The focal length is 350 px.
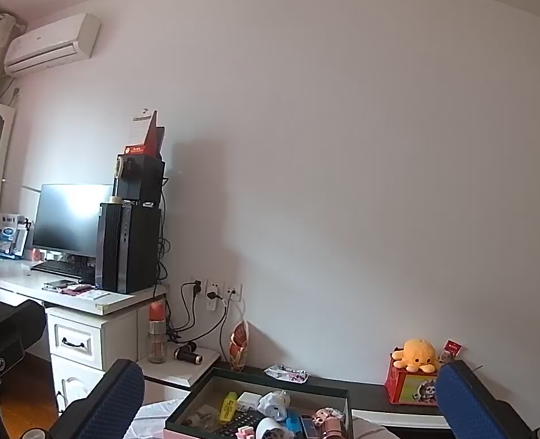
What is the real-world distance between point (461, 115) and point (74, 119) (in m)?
2.141

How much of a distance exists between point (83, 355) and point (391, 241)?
1.365 metres

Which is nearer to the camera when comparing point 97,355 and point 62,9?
point 97,355

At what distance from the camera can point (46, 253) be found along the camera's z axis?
5.739ft

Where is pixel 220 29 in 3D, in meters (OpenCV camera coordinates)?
(-0.281, -1.055, 1.718)

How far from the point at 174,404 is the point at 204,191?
1.179 m

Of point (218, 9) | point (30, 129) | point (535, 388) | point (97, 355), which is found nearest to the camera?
point (97, 355)

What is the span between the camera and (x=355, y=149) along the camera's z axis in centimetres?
154.8

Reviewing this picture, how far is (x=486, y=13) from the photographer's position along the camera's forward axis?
4.852 feet

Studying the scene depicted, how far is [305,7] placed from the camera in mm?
1648

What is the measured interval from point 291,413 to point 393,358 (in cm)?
93.2

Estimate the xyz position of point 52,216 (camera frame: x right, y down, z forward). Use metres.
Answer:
(-1.162, -0.050, 1.618)

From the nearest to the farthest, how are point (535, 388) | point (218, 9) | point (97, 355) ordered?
point (97, 355) → point (535, 388) → point (218, 9)

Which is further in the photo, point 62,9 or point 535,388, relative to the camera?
point 62,9

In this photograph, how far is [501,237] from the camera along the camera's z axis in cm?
139.8

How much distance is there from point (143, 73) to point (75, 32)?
24.15 inches

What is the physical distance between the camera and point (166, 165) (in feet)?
5.549

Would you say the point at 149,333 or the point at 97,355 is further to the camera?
the point at 149,333

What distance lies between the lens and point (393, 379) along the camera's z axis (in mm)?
1306

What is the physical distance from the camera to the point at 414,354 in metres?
1.250

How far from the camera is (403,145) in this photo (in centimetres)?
151.3

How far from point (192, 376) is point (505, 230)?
155.2 cm

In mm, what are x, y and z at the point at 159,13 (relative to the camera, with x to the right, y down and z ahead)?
(-679, -1277, 1802)
